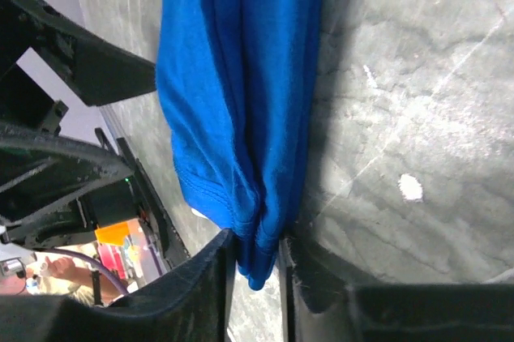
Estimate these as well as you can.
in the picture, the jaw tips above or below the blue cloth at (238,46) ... below
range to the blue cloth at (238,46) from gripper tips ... 3.0 inches
